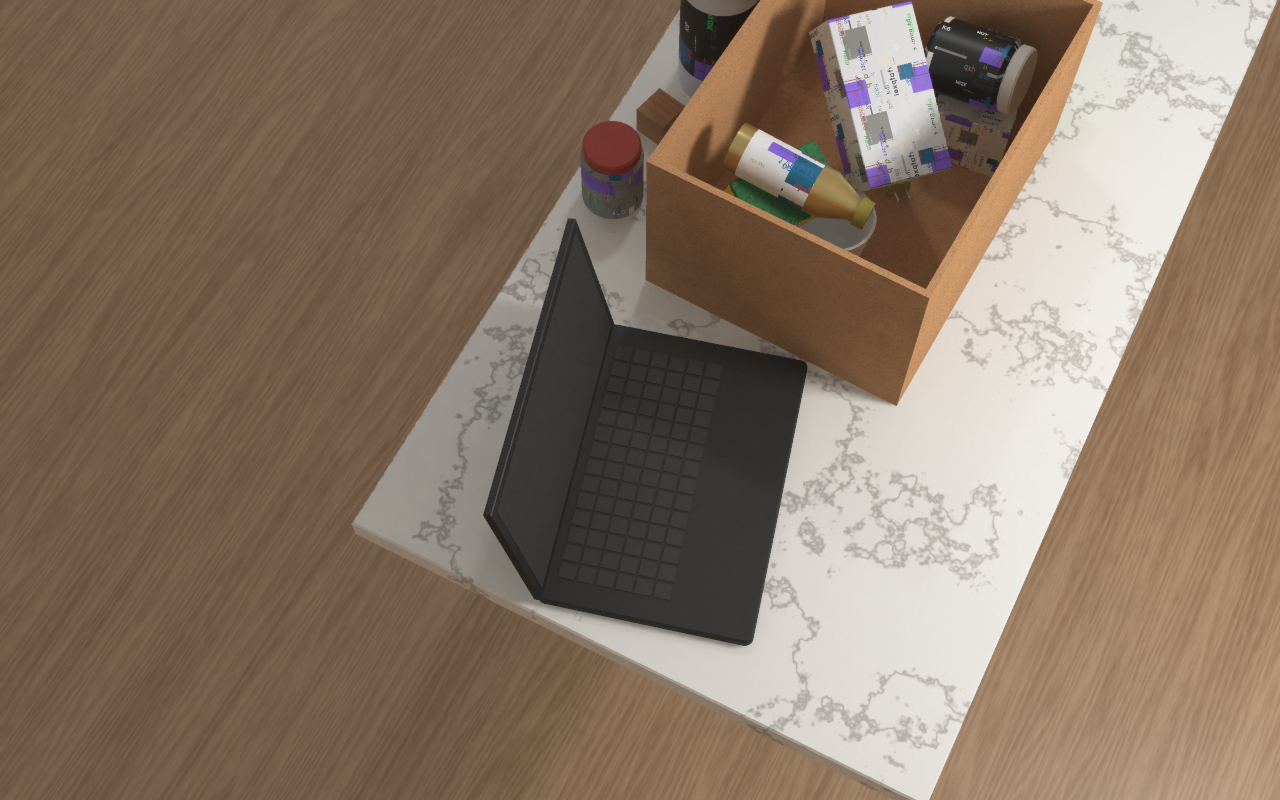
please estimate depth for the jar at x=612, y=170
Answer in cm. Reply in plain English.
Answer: 176 cm, roughly.
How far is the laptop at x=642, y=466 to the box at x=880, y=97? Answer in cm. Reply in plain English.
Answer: It's about 44 cm.
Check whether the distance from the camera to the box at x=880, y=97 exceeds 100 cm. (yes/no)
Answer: yes
